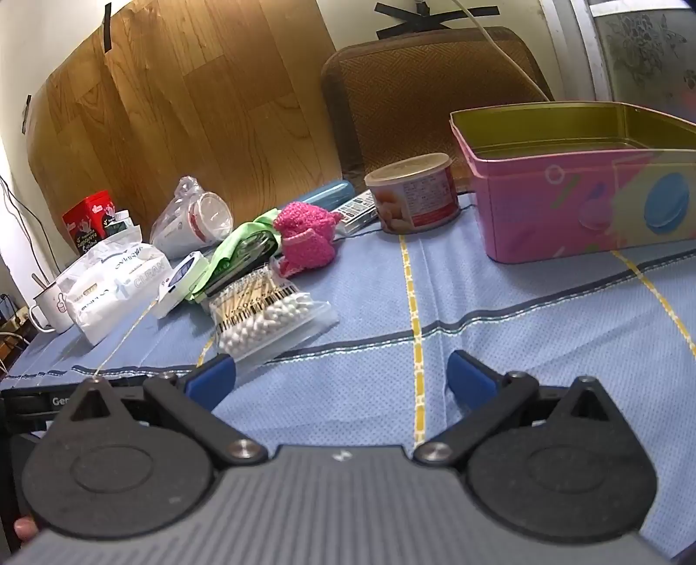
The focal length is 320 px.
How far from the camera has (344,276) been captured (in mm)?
254

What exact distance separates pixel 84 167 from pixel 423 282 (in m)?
0.72

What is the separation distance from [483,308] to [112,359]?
1.090ft

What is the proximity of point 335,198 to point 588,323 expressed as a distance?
30.7 centimetres

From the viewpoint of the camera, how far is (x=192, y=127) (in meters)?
0.50

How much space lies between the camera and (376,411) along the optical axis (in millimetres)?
139

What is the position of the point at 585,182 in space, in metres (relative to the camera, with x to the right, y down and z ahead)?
(0.146, -0.057, 0.145)

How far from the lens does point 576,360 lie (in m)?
0.12

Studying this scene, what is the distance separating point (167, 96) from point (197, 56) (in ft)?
0.31

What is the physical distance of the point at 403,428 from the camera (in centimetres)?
12.6

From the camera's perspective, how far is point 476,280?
0.632 feet

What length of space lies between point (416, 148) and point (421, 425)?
431 millimetres

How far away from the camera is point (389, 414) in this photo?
13.4cm

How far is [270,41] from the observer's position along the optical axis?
1.371ft

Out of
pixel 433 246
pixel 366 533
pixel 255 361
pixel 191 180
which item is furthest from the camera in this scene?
pixel 191 180

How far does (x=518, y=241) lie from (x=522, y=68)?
401 millimetres

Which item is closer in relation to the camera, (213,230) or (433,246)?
(433,246)

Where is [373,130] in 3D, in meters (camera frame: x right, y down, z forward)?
(0.052, -0.228, 0.461)

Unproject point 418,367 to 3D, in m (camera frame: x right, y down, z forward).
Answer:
(0.039, 0.043, 0.152)

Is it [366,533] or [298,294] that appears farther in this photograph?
[298,294]

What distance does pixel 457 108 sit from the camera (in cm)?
41.8

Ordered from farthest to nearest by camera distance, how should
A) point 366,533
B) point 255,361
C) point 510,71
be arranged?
point 510,71, point 255,361, point 366,533

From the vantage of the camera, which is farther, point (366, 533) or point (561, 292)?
point (561, 292)
